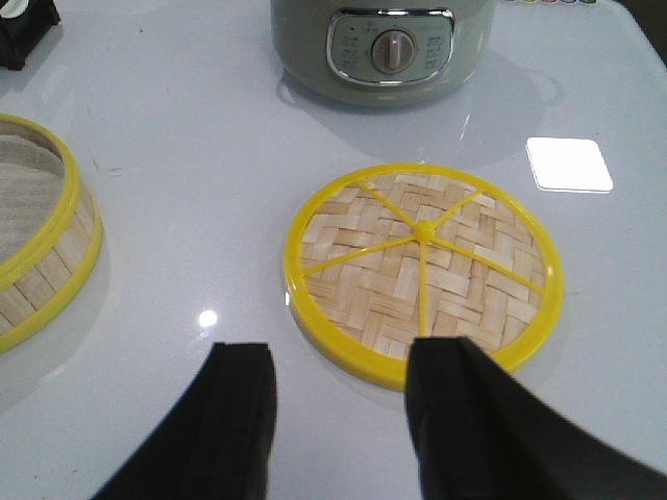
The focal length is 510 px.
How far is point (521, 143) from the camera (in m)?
0.53
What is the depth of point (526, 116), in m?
0.56
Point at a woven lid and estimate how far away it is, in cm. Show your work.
Location: (403, 252)
Edge pixels: (289, 295), (553, 248)
Size in the image = √((553 − 289)² + (295 − 248)²) = 268 px
Physical size ≈ 21.4 cm
Depth = focal length × physical size / size in the image = 510 × 21.4 / 268 = 40.7 cm
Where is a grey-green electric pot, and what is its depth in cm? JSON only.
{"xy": [371, 52], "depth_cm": 48.0}
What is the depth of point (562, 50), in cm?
64.3
